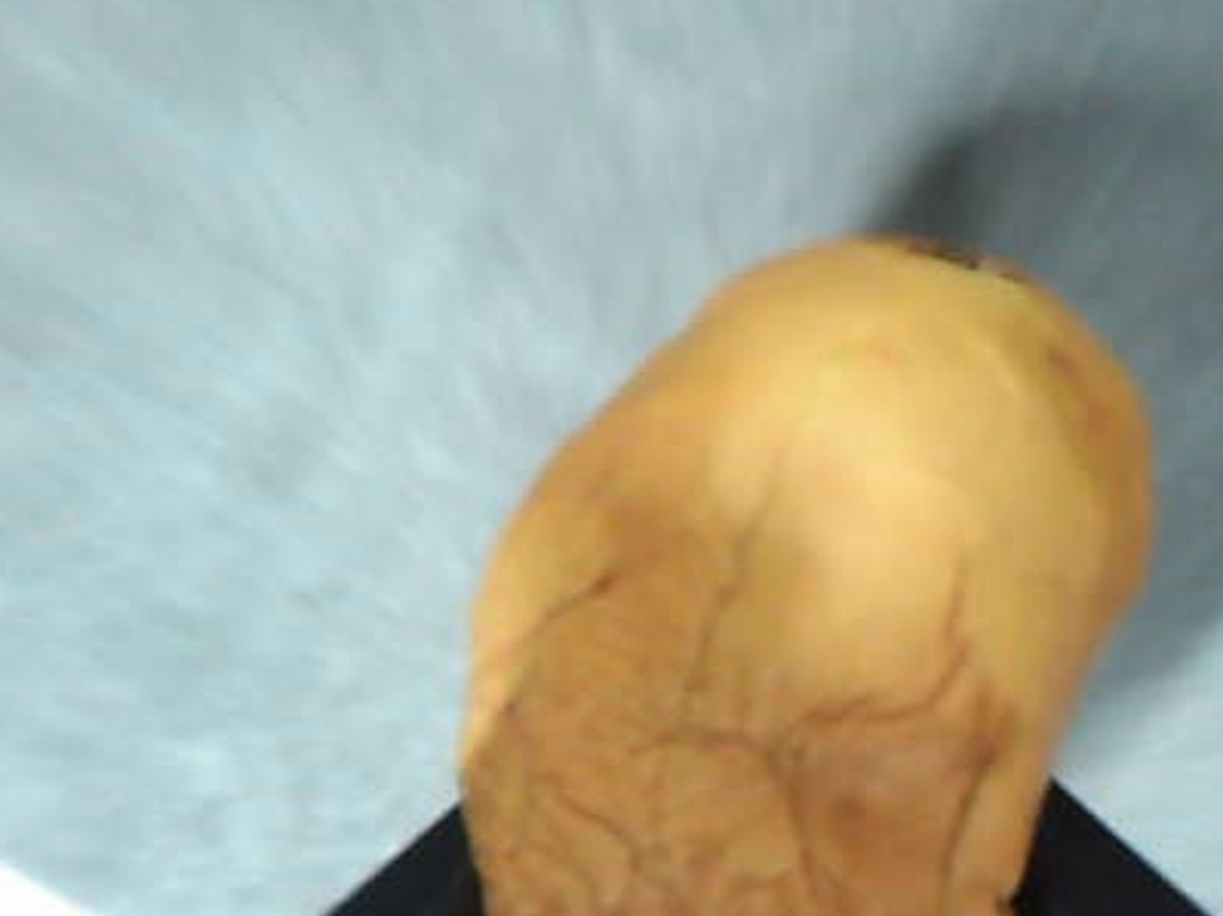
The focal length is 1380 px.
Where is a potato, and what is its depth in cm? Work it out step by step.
Position in the image: (797, 742)
Edges: (473, 649), (1030, 833)
Span in pixels = sqrt((1030 - 473)^2 + (833 - 649)^2) = 587 px
Real span: about 4.5 cm
Depth = focal length * real span / span in pixels = 1380 * 4.5 / 587 = 10.6 cm
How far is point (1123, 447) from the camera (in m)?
0.111
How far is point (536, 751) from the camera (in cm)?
10.3
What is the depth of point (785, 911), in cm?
9.8
